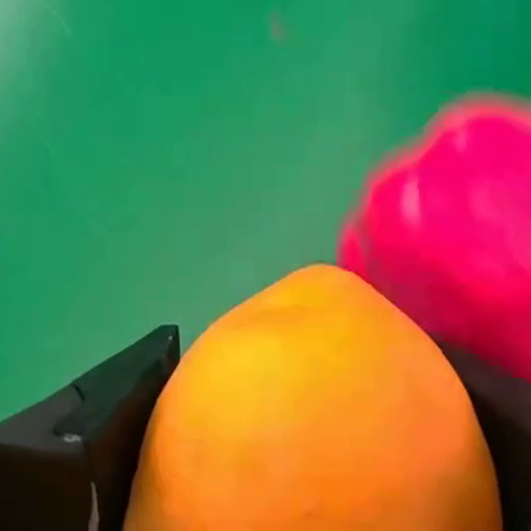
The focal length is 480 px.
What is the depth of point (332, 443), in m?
0.062
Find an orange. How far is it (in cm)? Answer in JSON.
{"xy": [313, 434], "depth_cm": 6.2}
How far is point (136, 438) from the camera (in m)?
0.080
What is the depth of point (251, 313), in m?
0.082
